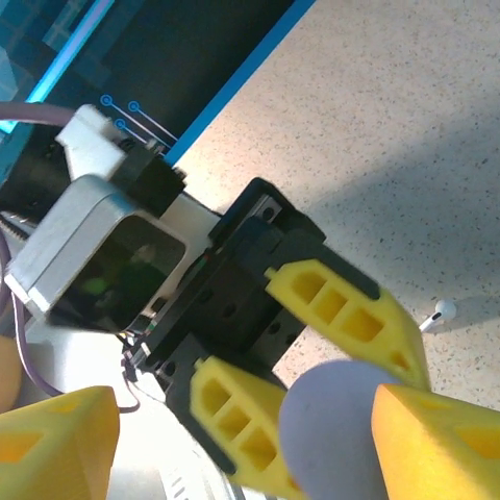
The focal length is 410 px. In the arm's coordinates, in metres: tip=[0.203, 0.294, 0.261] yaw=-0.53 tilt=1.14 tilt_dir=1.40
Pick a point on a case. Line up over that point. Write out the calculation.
Case: pixel (336, 422)
Going straight down, the gripper lands at: (320, 425)
Offset right in the picture ≈ 0.005 m
Offset up in the picture ≈ 0.001 m
Picture right, in the arm's axes = (cos(yaw), sin(yaw)) = (cos(-0.53), sin(-0.53)) = (0.863, -0.506)
Picture up, in the arm's axes = (-sin(yaw), cos(yaw)) = (0.506, 0.863)
Move = offset right · picture right + offset up · picture up = 0.005 · (0.863, -0.506) + 0.001 · (0.506, 0.863) = (0.005, -0.002) m
New position = tip + move = (0.203, 0.294) + (0.005, -0.002) = (0.208, 0.292) m
Length of the move = √(0.005² + (-0.002)²) = 0.005 m
Lined up before the move (within 0.02 m)? 0.005 < 0.02, so yes
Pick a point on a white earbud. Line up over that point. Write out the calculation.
White earbud: pixel (438, 310)
Going straight down, the gripper lands at: (320, 425)
Offset right in the picture ≈ 0.001 m
Offset up in the picture ≈ 0.105 m
Picture right, in the arm's axes = (cos(yaw), sin(yaw)) = (cos(-0.53), sin(-0.53)) = (0.863, -0.506)
Picture up, in the arm's axes = (-sin(yaw), cos(yaw)) = (0.506, 0.863)
Move = offset right · picture right + offset up · picture up = 0.001 · (0.863, -0.506) + 0.105 · (0.506, 0.863) = (0.054, 0.090) m
New position = tip + move = (0.203, 0.294) + (0.054, 0.090) = (0.257, 0.384) m
Length of the move = √(0.054² + 0.090²) = 0.105 m
Lined up before the move (within 0.02 m)? 0.105 ≥ 0.02, so no
